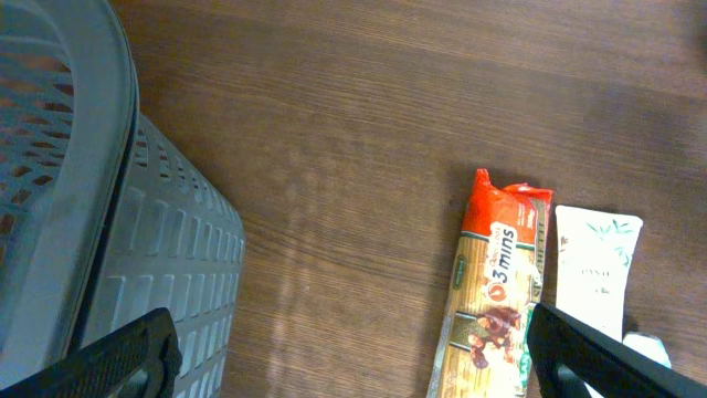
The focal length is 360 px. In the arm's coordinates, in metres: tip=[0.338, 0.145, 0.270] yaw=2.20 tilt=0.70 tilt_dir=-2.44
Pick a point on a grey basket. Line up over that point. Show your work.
Grey basket: pixel (66, 221)
Going straight down, the gripper lands at: (368, 298)
Offset right in the image: about -0.093 m
Offset up in the image: about 0.029 m
Image right, in the arm's axes = (cos(yaw), sin(yaw)) = (cos(2.20), sin(2.20)) = (-0.589, 0.808)
Image up, in the arm's axes = (-sin(yaw), cos(yaw)) = (-0.808, -0.589)
Move = offset right * image right + offset up * image up = -0.093 * (-0.589, 0.808) + 0.029 * (-0.808, -0.589) = (0.031, -0.092) m
Target = tip + move = (0.338, 0.145) + (0.031, -0.092) = (0.369, 0.053) m
Length of the move = sqrt(0.031^2 + (-0.092)^2) = 0.097 m
Lined up to begin with (within 0.02 m)? 0.097 >= 0.02, so no
